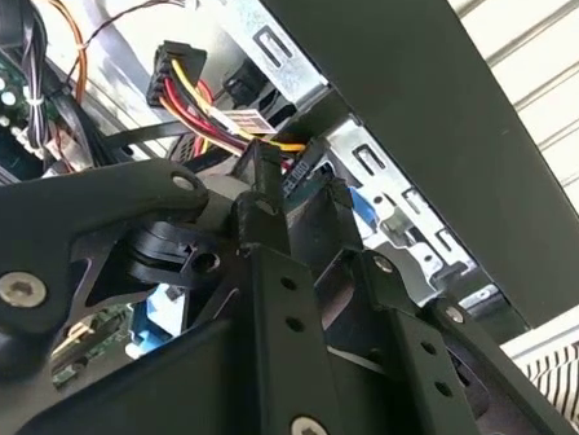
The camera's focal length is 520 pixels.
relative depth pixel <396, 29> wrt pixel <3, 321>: 3.0 inches.
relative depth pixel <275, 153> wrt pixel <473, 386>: 1.7 inches.
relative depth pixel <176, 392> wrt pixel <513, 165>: -3.8 inches.
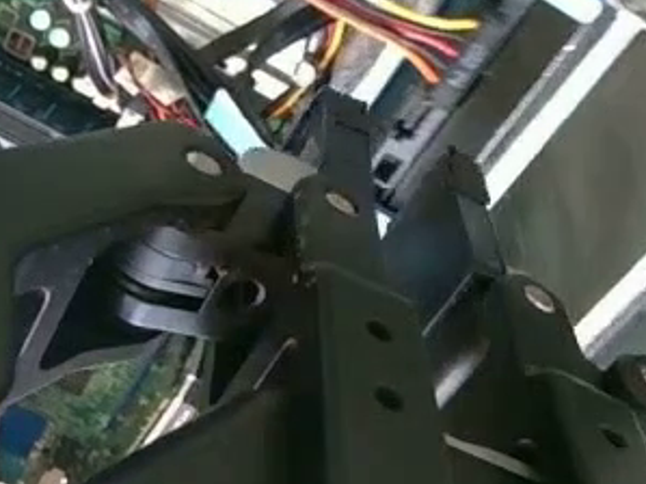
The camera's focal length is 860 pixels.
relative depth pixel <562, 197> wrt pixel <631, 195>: 1.8 inches.
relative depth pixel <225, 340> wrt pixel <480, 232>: -0.9 inches.
